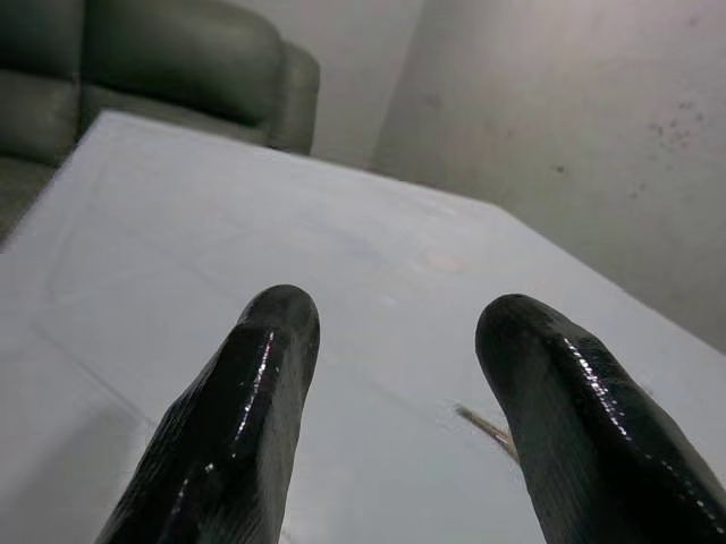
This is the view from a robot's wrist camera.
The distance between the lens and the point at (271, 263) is 0.391 meters.
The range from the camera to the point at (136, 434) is 0.195 meters.
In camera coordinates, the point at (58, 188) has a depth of 0.386 meters.
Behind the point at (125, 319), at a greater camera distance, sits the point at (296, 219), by 0.255 meters.
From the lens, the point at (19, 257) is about 0.280 meters away.
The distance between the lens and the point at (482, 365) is 0.104 meters.
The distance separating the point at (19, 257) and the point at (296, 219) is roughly 0.275 meters.
